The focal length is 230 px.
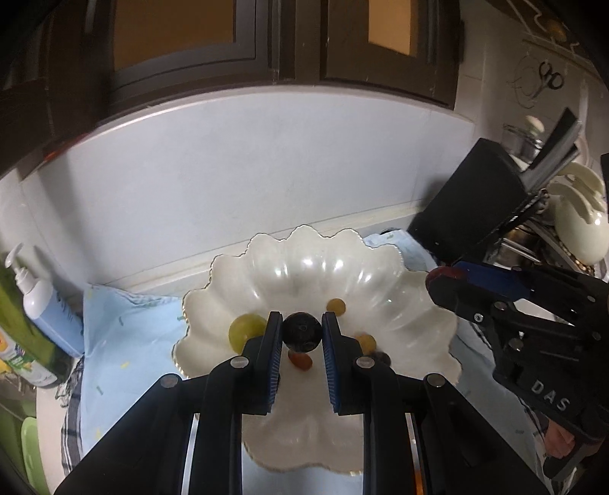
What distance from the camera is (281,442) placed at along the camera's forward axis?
14.8 cm

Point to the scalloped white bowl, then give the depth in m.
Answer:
(305,267), 0.308 m

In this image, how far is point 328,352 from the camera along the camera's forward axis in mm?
91

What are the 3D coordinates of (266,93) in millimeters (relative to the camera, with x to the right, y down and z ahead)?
(-37, -173, 197)

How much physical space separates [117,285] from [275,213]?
0.246 m

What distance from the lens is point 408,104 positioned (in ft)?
0.870

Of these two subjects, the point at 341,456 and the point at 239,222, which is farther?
the point at 239,222

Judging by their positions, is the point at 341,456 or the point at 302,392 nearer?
the point at 341,456

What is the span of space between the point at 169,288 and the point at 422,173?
1.508ft

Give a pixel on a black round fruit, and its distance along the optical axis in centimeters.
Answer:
(302, 331), 11.4 centimeters

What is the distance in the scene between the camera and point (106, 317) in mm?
234

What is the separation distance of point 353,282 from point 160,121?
29.5 cm

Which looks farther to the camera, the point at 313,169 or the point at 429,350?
the point at 313,169

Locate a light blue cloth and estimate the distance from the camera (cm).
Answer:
(126, 331), 24.3 cm

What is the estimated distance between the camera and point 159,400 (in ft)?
0.175

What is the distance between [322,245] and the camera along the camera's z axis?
31.1cm

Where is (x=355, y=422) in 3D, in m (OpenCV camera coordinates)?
(0.051, 0.155, 0.179)

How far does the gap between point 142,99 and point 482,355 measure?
0.586 m

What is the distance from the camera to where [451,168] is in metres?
0.397

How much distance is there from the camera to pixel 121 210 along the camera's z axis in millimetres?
201
